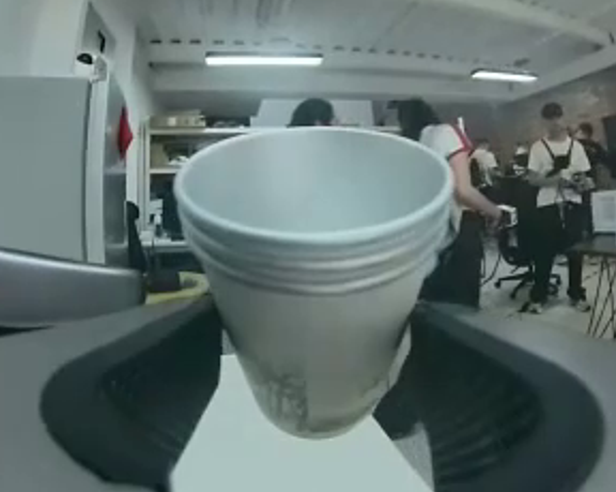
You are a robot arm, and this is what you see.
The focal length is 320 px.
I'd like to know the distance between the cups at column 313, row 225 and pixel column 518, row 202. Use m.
around 3.26 meters
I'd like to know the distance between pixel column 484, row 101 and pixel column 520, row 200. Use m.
around 2.69 meters
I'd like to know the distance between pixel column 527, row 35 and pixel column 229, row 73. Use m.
around 3.89 meters
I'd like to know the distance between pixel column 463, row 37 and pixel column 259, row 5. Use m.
around 2.53 meters
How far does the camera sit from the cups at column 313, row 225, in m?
around 0.12 meters
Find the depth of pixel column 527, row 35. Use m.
around 2.96 meters
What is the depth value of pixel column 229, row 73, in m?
around 3.54 meters
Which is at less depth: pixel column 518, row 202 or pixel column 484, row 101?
pixel column 518, row 202
